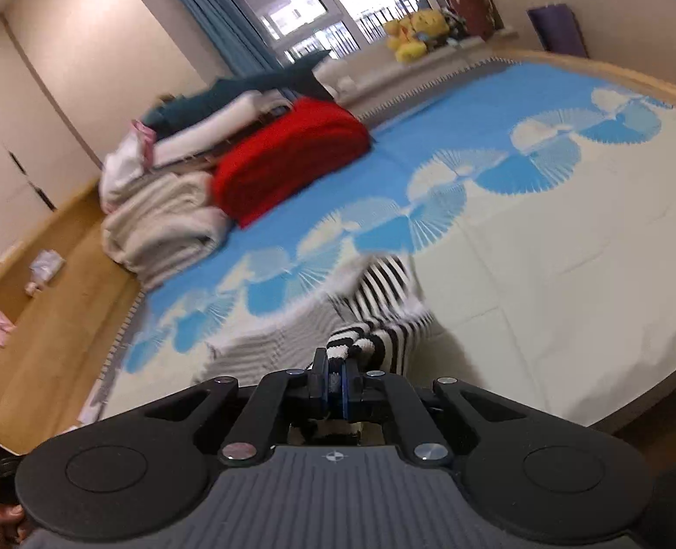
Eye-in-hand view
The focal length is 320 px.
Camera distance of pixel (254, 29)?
1676 mm.
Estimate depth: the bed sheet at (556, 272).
372 mm.
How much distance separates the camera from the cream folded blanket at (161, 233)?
1130 mm.
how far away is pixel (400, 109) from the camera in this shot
1255 mm.
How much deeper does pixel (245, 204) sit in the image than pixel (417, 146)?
236 mm.
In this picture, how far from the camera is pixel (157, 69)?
1228 mm.
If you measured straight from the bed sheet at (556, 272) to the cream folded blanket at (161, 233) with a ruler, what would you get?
1252 mm.
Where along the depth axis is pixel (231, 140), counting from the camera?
1090 mm.
